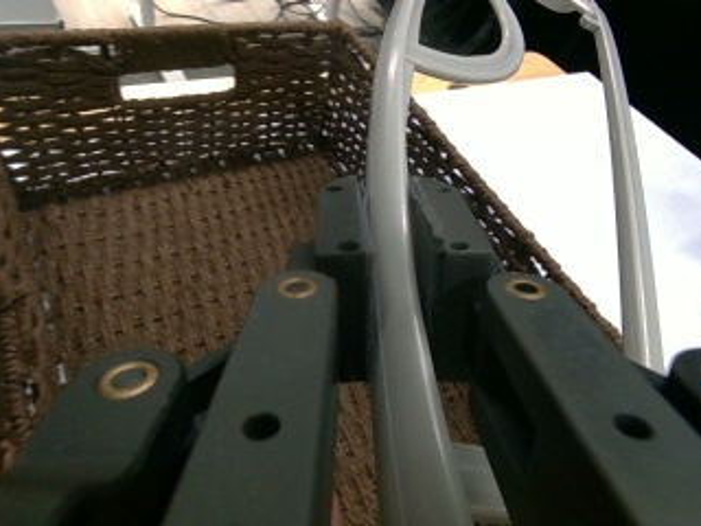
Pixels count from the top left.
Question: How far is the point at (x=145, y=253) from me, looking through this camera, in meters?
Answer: Roughly 0.336 m

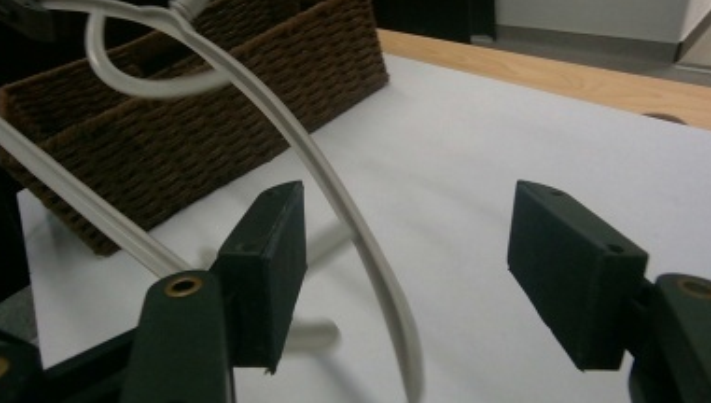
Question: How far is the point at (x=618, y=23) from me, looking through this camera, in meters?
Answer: Roughly 1.521 m

